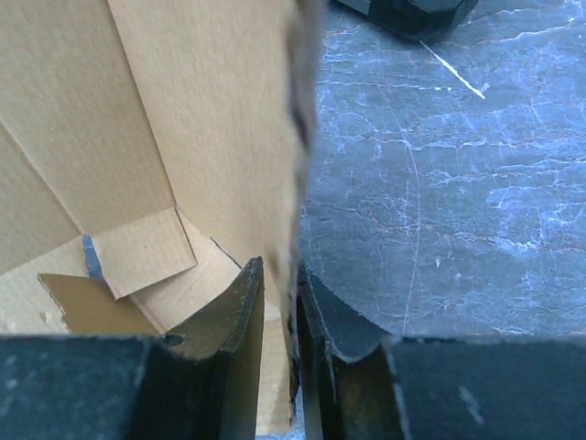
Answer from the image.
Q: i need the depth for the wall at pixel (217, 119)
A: 0.128 m
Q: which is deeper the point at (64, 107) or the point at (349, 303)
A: the point at (349, 303)
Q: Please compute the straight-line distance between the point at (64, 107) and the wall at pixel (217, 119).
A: 0.065 m
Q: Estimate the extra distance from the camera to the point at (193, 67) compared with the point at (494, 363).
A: 0.087 m
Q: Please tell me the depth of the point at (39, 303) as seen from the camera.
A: 0.182 m
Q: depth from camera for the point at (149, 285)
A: 0.190 m
